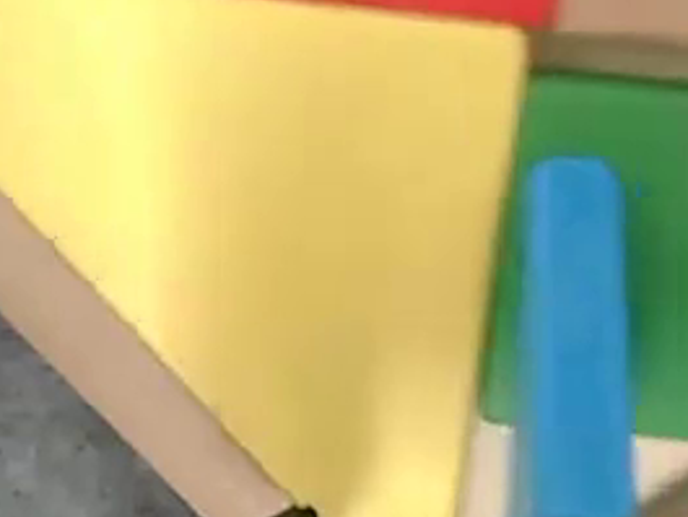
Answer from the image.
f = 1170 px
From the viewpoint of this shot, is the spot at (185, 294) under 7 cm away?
no
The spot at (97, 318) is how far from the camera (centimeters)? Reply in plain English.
Its depth is about 12.3 cm.
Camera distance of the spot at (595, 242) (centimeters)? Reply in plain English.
Estimated at 10.7 cm.
